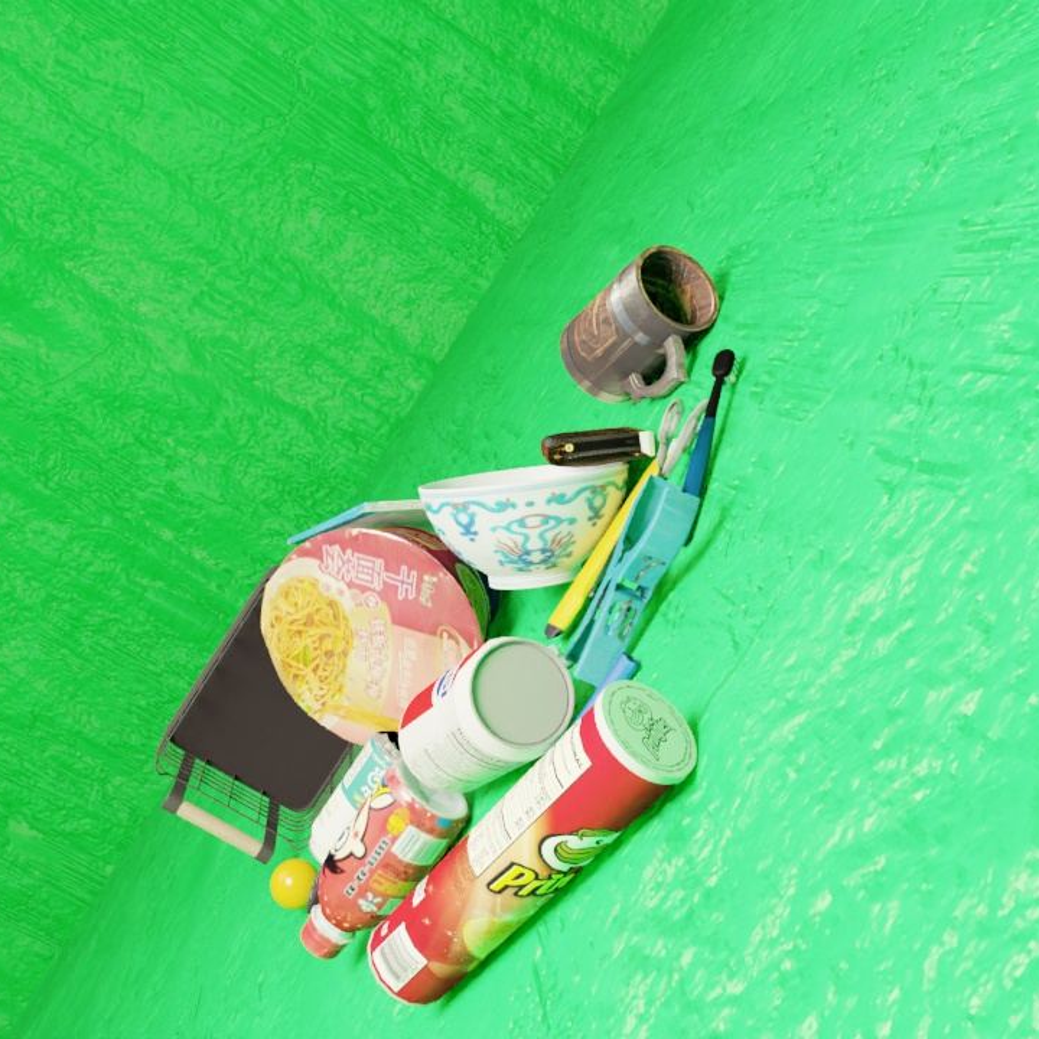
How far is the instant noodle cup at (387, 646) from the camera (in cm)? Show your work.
Endpoints: (288, 693), (441, 541)
Real size ≈ 16.6 cm
Apparent size = √((441 − 288)² + (693 − 541)²) = 216 px
Focal length ≈ 1320 px
Depth = focal length × real size ÷ apparent size = 1320 × 16.6 ÷ 216 = 101.4 cm
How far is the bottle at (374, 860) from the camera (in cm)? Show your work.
Endpoints: (435, 790), (309, 952)
Real size ≈ 13.1 cm
Apparent size = √((435 − 309)² + (952 − 790)²) = 205 px
Depth = focal length × real size ÷ apparent size = 1320 × 13.1 ÷ 205 = 84.4 cm
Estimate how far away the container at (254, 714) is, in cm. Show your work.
Endpoints: (273, 567), (160, 773)
Real size ≈ 21.9 cm
Apparent size = √((273 − 160)² + (773 − 567)²) = 235 px
Depth = focal length × real size ÷ apparent size = 1320 × 21.9 ÷ 235 = 123.0 cm
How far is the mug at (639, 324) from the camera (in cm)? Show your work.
Endpoints: (585, 392), (706, 271)
Real size ≈ 13.0 cm
Apparent size = √((706 − 585)² + (392 − 271)²) = 171 px
Depth = focal length × real size ÷ apparent size = 1320 × 13.0 ÷ 171 = 100.4 cm
